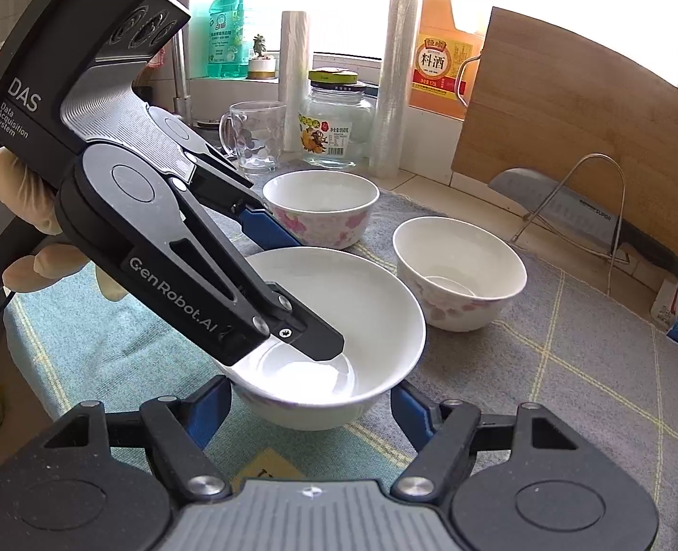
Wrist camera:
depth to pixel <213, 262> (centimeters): 11
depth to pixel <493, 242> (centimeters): 29
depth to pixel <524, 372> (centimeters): 24
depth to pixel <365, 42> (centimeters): 62
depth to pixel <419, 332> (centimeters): 15
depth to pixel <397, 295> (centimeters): 17
